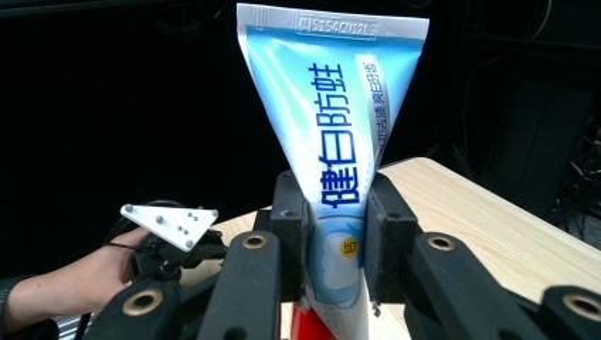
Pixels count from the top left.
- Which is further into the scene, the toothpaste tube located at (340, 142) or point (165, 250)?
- Point (165, 250)
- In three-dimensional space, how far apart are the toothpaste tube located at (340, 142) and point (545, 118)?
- Approximately 134.0 cm
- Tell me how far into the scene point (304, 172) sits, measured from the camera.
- Approximately 8.5 cm
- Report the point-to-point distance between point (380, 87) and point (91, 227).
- Approximately 97.8 cm
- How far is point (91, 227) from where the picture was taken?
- Approximately 84.3 cm
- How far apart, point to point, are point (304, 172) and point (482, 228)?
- Approximately 44.2 cm
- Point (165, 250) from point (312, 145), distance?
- Approximately 28.7 cm
